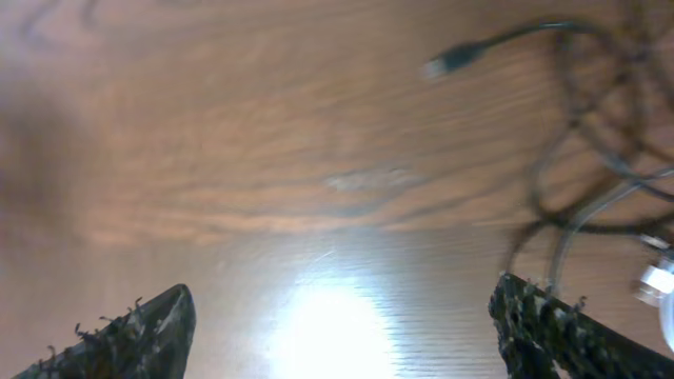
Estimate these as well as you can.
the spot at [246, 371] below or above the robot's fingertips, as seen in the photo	Below
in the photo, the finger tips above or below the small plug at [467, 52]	Below
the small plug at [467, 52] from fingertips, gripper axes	Right by 4 inches / up by 2 inches / forward by 9 inches
